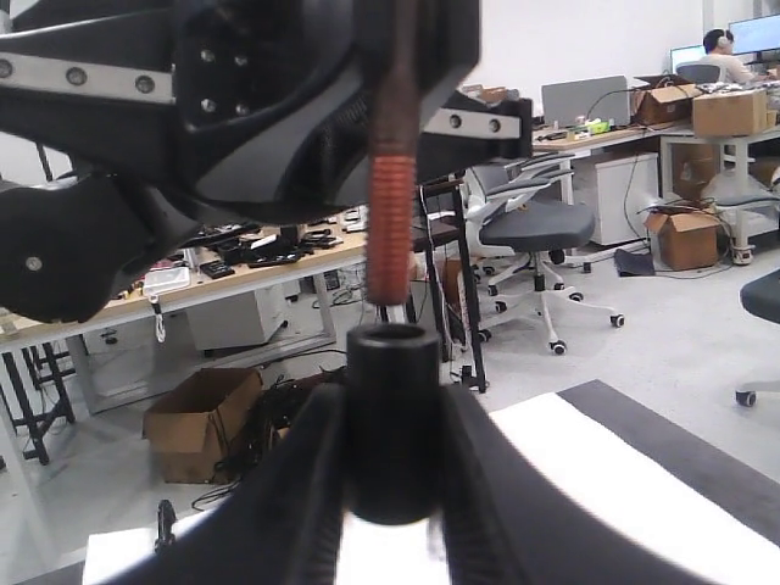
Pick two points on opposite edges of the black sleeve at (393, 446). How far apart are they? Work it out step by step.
True span ≈ 3.5 cm
Endpoints: (393, 323), (393, 524)
Span in pixels = 524 - 323 = 201 px
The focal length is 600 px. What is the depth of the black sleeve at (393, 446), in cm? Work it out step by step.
Depth = focal length * true span / span in pixels = 600 * 3.5 / 201 = 10.4 cm
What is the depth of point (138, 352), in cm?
321.6
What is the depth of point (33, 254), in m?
0.241
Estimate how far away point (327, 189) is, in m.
0.165
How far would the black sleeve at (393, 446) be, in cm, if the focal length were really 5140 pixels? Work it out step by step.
Depth = focal length * true span / span in pixels = 5140 * 3.5 / 201 = 89.5 cm
